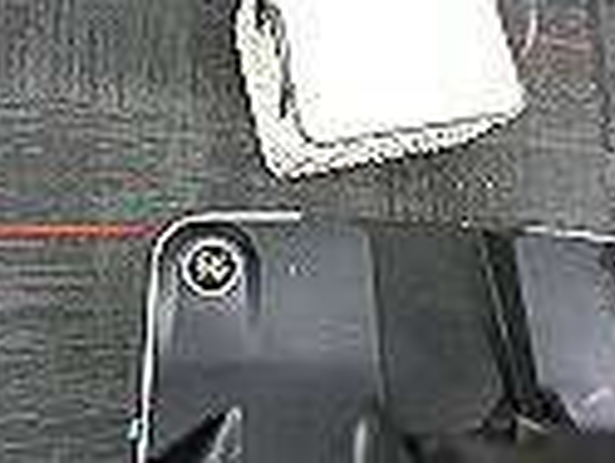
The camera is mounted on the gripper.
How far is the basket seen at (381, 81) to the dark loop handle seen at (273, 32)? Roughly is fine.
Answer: about 163 mm
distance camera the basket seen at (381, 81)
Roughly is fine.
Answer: about 626 mm
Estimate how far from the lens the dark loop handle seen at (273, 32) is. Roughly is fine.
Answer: about 595 mm
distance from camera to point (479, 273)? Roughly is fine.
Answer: about 564 mm
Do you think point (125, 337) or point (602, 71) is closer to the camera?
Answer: point (125, 337)
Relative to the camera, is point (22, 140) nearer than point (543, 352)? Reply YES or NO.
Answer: NO
